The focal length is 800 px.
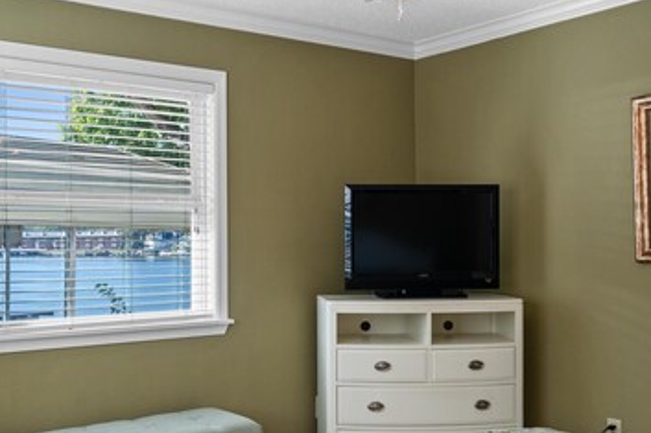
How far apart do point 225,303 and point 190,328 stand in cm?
24

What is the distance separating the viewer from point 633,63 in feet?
13.2

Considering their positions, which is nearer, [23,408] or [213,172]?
[23,408]

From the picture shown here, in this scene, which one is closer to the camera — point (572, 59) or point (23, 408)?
point (23, 408)

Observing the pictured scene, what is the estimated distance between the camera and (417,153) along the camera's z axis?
5112mm

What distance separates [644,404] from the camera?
3.93 m

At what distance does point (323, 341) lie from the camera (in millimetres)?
4227

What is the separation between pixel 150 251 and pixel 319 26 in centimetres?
161

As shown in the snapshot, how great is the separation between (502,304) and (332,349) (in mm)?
908

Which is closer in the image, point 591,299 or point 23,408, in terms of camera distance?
point 23,408

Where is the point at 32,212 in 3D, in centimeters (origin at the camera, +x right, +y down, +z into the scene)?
(-135, -2, 359)

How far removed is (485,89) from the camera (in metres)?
4.72

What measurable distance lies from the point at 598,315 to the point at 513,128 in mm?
1139

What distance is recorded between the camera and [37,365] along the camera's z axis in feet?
11.6

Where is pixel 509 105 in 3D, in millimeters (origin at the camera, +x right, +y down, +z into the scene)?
(1028, -619, 4592)

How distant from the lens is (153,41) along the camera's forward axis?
398cm

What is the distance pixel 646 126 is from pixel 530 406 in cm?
162

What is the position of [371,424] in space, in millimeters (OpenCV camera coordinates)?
(233, 1068, 4087)

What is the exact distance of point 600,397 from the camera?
4.12 meters

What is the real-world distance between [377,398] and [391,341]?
0.34 metres

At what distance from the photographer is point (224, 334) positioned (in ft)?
13.7
